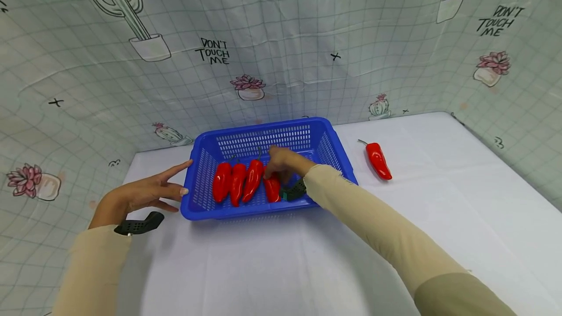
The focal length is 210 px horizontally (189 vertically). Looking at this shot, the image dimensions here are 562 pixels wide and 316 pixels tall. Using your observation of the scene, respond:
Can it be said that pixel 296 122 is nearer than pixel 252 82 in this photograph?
No

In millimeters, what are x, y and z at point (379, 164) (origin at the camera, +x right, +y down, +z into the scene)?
(254, 16, 536)

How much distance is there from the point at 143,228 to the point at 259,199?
242 mm

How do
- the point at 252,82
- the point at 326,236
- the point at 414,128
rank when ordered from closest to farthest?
the point at 326,236 < the point at 252,82 < the point at 414,128

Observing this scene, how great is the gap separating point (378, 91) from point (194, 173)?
0.525 meters

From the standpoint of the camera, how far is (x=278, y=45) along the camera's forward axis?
1.444 ft

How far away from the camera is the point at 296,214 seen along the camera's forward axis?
496 millimetres

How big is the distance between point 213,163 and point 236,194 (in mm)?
124

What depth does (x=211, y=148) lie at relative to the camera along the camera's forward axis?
22.15 inches

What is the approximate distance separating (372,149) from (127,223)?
0.568 metres

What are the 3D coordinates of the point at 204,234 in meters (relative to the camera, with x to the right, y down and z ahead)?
(-0.164, 0.188, 0.475)

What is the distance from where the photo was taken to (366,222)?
0.294m

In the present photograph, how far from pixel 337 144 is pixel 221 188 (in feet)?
0.979

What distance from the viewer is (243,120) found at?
609 millimetres

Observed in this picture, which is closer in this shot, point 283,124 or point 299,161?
point 299,161

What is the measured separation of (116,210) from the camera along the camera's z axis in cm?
35.2

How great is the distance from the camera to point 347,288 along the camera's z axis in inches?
15.15

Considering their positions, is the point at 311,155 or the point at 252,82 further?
the point at 311,155

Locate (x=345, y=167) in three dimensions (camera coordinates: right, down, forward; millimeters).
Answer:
(139, 21, 444)

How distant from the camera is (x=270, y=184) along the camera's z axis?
510mm

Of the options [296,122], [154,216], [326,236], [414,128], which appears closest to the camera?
[154,216]

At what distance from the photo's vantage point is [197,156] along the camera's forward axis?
505 millimetres

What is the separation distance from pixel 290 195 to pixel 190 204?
0.656 ft
